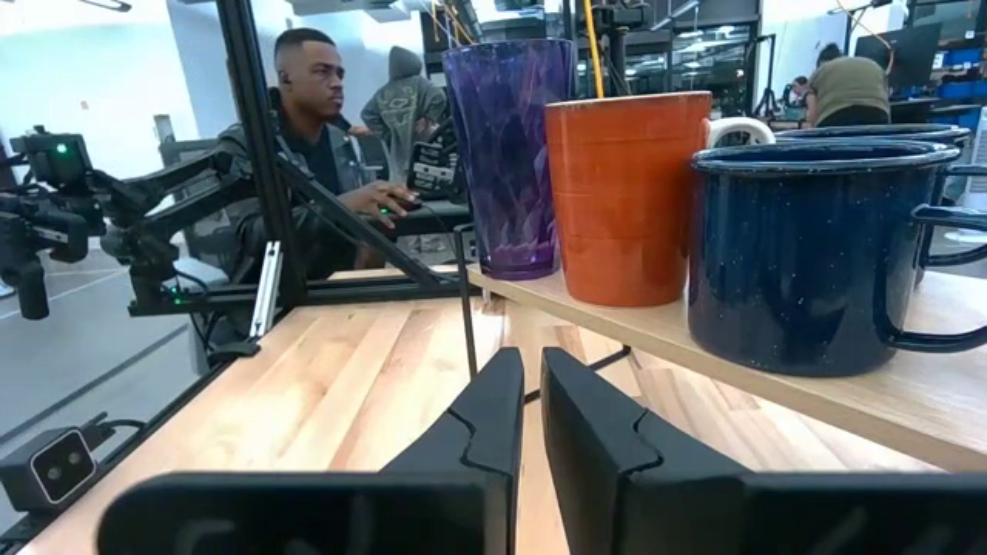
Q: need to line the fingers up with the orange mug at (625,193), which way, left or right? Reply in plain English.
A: Compared with the jaws, the orange mug at (625,193) is off to the right.
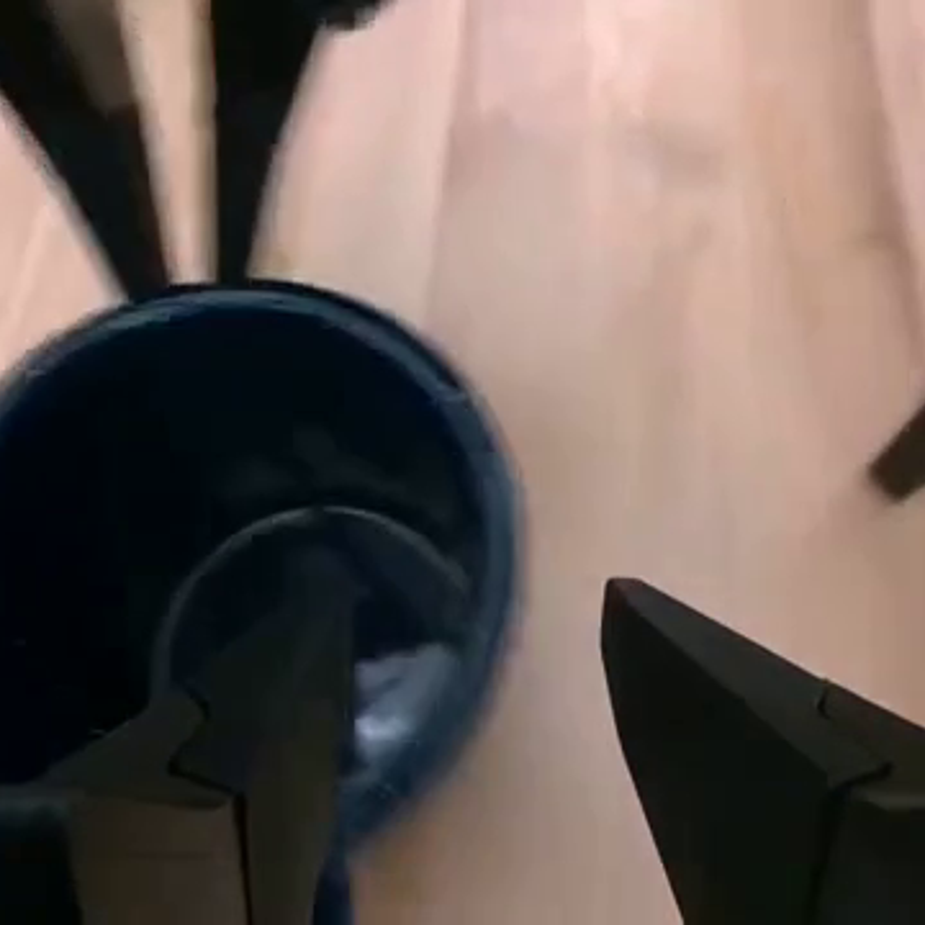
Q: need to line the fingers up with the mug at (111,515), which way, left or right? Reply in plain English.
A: Compared with the jaws, the mug at (111,515) is off to the left.
